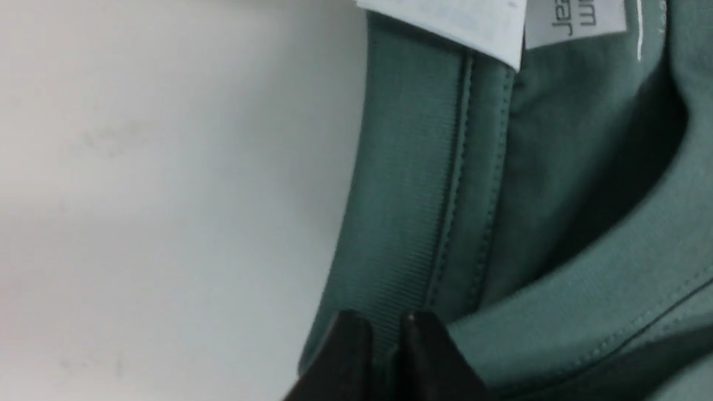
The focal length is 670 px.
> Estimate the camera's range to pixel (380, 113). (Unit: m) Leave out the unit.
0.153
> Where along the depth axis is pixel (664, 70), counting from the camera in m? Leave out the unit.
0.147
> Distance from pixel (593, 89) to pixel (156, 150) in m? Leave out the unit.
0.102
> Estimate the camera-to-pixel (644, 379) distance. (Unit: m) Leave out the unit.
0.155
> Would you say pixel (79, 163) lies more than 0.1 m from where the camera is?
Yes
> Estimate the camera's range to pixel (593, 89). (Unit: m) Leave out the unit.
0.148
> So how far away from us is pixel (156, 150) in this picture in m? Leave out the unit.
0.163
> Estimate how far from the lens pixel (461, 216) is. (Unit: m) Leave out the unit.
0.154
